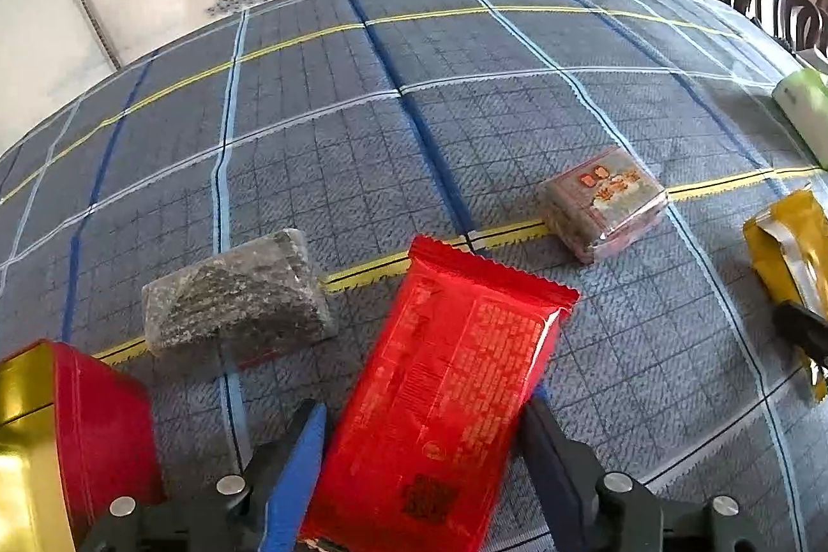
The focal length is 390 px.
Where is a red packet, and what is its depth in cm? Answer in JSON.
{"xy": [414, 467], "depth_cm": 10.4}
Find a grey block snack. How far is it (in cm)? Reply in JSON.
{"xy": [251, 302], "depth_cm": 10.6}
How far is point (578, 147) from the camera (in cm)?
17.6
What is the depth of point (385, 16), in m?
0.246
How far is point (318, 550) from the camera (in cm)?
10.6
